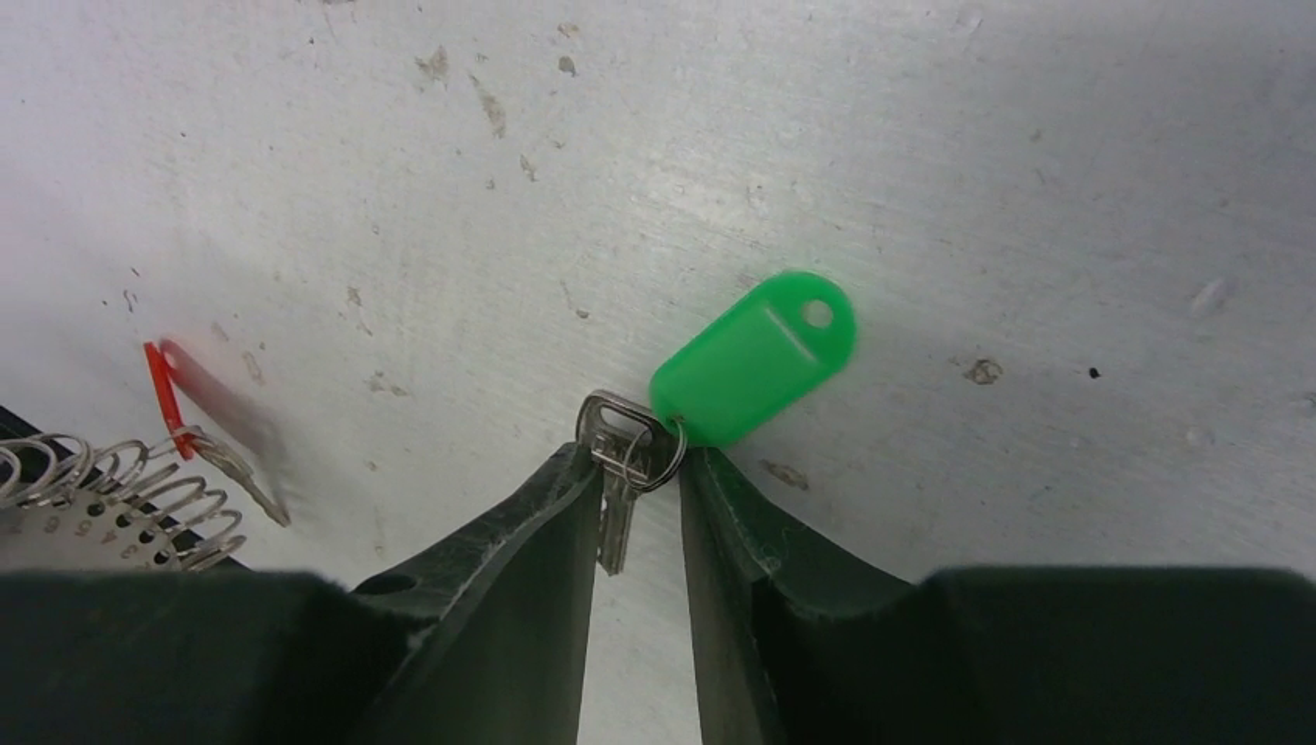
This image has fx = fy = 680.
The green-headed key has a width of 22 mm.
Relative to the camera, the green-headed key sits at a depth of 129 mm.
